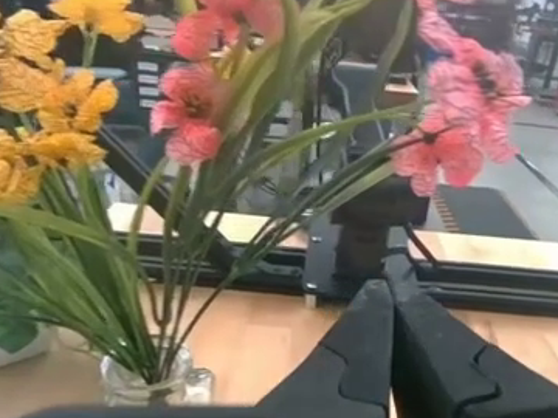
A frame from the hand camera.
Q: Work out how far point x=434, y=369 is from the camera's viewpoint. (Unit: cm) Round it. Return JSON.
A: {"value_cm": 7}
Q: Give the depth of point x=234, y=79 relative to the camera. (Unit: cm) Round it. Return JSON.
A: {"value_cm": 16}
Q: At what distance from the camera does point x=265, y=339 appear in cm? Round it. Return JSON.
A: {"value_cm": 48}
